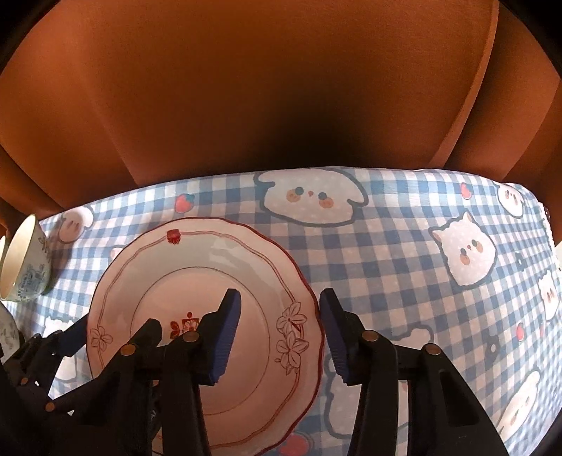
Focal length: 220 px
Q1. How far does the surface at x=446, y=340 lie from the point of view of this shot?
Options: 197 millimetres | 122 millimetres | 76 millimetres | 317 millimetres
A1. 122 millimetres

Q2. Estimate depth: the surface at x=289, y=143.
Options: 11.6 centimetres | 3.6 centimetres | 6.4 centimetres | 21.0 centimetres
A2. 21.0 centimetres

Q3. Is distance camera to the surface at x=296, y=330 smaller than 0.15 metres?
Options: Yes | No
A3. Yes

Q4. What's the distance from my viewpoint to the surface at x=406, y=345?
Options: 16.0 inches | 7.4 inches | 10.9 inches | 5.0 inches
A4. 5.0 inches

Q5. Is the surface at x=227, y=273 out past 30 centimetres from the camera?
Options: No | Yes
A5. No

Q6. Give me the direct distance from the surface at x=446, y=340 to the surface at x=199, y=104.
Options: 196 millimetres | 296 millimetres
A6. 296 millimetres

